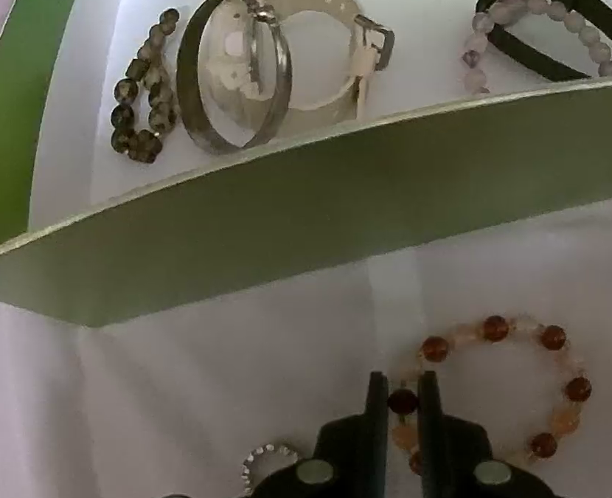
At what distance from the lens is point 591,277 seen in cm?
12.4

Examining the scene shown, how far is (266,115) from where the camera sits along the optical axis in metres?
0.137

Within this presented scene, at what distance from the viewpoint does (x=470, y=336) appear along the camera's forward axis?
0.128m

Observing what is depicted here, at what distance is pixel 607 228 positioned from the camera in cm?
12.7

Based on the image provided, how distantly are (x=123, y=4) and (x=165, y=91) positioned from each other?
99mm

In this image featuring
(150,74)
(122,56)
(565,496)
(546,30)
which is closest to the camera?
(565,496)

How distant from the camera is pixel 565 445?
0.111 m

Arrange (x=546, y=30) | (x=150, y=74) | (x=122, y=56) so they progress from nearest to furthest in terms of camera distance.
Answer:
1. (x=546, y=30)
2. (x=150, y=74)
3. (x=122, y=56)

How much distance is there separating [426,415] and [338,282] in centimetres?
6.0

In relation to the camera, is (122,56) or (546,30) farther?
(122,56)

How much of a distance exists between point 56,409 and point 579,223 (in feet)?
0.652

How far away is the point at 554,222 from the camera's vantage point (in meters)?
0.132

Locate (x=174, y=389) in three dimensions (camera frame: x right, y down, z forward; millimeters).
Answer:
(-46, 46, 145)

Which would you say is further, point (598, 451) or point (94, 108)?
point (94, 108)

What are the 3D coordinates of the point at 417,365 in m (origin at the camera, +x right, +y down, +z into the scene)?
(0.033, 0.035, 0.129)

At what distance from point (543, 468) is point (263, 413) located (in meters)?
0.088

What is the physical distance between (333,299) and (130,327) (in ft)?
0.249

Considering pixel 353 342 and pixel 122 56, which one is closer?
pixel 353 342

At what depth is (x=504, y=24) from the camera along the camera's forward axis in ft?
0.504

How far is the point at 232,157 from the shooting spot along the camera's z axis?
0.262ft

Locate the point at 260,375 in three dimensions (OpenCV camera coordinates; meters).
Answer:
(-0.015, 0.039, 0.140)

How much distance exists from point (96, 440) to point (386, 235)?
12.7cm

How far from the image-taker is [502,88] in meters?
0.149
